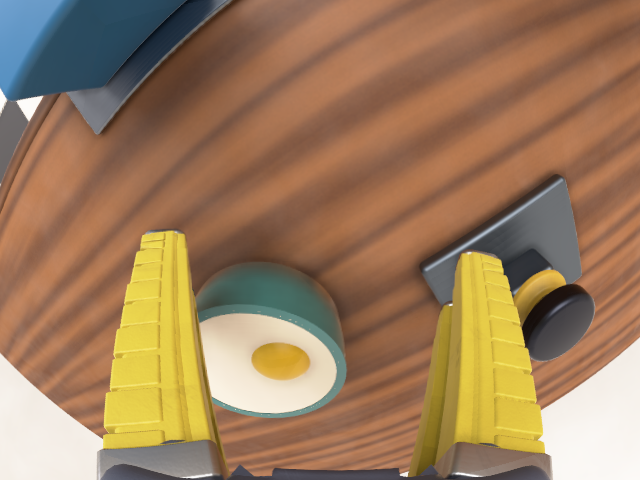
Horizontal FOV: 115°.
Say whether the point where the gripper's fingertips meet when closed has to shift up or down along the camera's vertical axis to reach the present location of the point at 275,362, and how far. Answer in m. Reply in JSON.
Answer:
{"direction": "down", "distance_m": 0.049}

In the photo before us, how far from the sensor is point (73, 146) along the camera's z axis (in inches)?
6.29

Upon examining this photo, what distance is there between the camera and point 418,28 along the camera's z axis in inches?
5.39

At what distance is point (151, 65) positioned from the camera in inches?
5.44

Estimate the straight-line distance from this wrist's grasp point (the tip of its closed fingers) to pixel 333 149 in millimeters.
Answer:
72

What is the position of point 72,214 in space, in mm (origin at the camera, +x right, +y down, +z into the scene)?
(-180, -19, 182)

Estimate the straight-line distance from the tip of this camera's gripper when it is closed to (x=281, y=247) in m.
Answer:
0.058

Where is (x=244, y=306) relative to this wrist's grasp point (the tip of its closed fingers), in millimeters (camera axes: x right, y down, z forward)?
(-39, 15, 8)

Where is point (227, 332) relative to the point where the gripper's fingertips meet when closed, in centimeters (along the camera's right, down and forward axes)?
(-5.2, 3.2, 1.8)

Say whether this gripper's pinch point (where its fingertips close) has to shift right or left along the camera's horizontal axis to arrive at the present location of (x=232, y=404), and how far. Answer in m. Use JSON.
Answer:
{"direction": "left", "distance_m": 0.063}

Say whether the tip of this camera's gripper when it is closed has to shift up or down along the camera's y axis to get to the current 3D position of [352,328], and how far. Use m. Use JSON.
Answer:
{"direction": "down", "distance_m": 0.047}

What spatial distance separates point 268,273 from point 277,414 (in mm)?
106

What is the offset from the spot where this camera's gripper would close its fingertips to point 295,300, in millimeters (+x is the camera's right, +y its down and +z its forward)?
(-14, 14, 21)

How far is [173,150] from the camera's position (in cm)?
16.6

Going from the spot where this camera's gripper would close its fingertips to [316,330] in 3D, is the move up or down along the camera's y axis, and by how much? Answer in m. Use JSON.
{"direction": "down", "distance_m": 0.029}

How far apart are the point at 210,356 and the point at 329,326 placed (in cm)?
7.4

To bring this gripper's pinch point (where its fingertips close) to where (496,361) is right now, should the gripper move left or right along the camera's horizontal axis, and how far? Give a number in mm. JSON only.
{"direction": "right", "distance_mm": 48}

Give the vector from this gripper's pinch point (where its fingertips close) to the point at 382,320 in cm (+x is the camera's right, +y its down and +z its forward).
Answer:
(4.4, 4.1, 7.8)

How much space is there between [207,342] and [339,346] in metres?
0.075

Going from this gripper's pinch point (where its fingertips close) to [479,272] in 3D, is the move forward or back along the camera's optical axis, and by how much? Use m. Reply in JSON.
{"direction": "back", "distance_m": 0.028}
